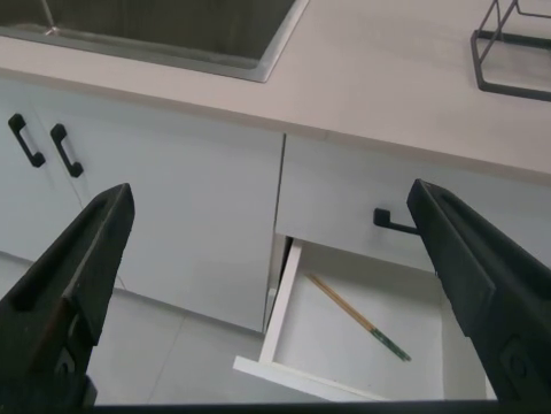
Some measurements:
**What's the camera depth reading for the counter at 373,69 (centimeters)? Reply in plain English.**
49.5 cm.

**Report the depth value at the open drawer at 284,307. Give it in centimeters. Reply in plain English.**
Looks like 59.3 cm.

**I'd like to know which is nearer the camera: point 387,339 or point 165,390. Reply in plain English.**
Point 387,339, it seems.

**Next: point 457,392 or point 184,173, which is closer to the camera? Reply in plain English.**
Point 184,173, by the look of it.

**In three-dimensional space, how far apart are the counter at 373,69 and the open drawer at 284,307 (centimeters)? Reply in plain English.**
36.4 cm

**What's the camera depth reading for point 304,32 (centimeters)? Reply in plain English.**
54.4 cm.

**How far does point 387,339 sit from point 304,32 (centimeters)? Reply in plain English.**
Around 53.8 cm, point to point.

